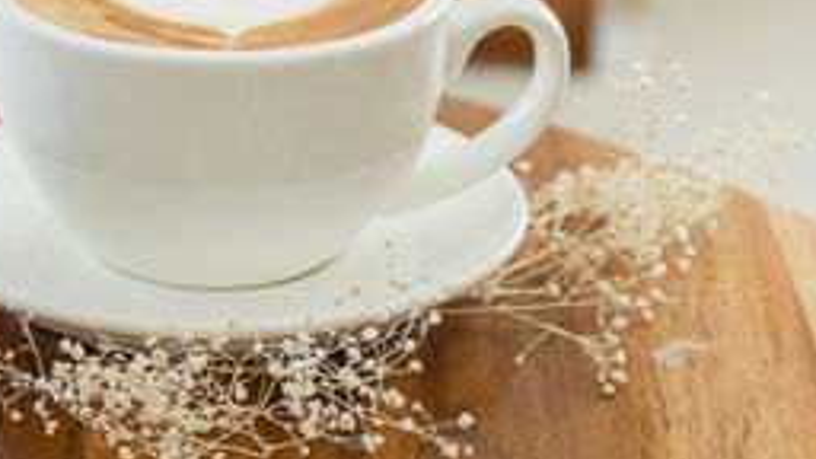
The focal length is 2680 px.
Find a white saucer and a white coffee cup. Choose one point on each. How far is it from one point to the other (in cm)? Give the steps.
White saucer: at (103, 301), depth ≈ 64.5 cm
White coffee cup: at (256, 125), depth ≈ 61.8 cm
Difference in the image plane ≈ 5.7 cm
Depth difference = 64.5 - 61.8 = 2.7 cm
Straight-line distance = √(difference in the image plane² + depth difference²) = √(5.7² + 2.7²) = 6.3 cm
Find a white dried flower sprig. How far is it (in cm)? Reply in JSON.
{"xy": [361, 371], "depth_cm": 64.2}
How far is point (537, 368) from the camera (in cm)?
65.0
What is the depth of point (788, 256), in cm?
71.3
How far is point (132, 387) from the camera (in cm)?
61.2
